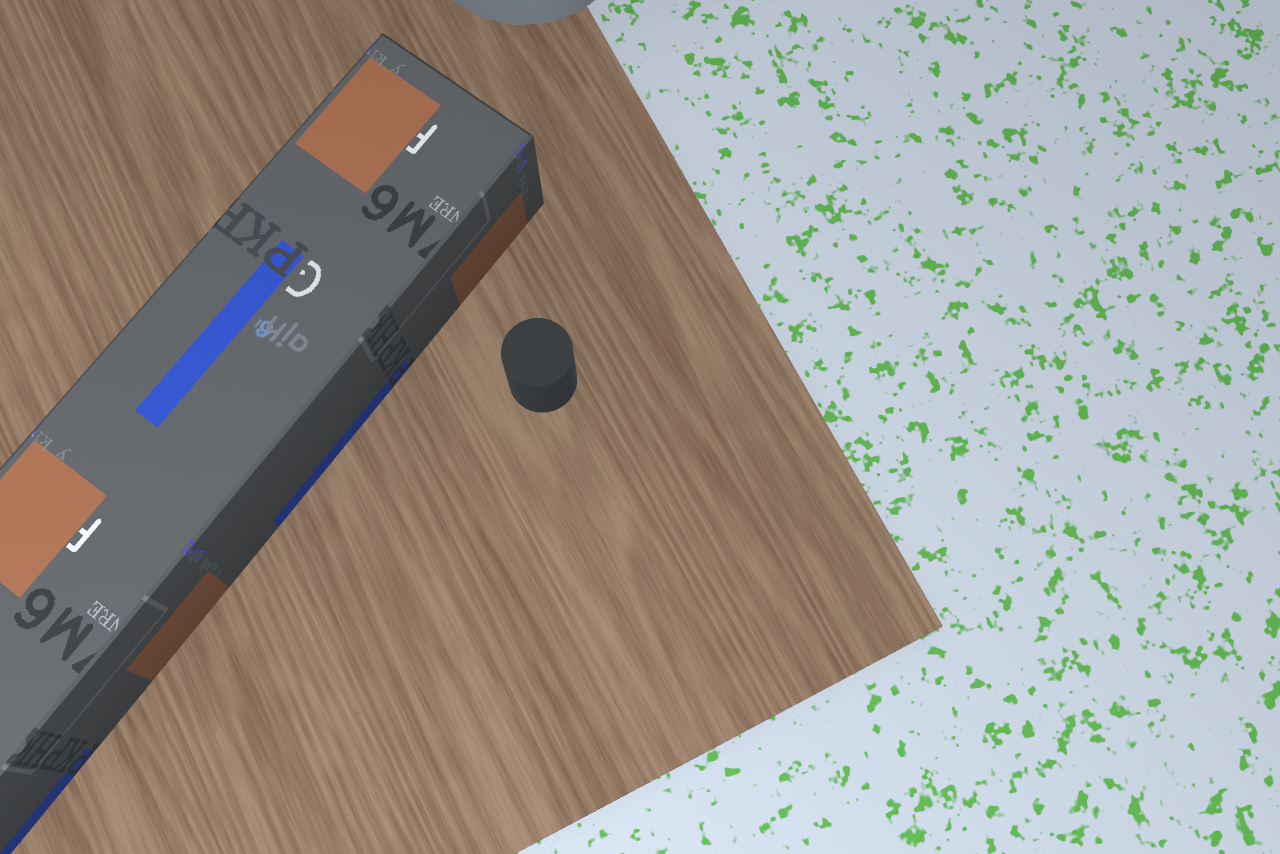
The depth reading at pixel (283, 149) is 352 millimeters.
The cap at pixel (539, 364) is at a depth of 356 millimeters.
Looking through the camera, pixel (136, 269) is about 386 millimeters away.
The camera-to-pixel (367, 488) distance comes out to 370 millimeters.
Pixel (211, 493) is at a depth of 330 millimeters.
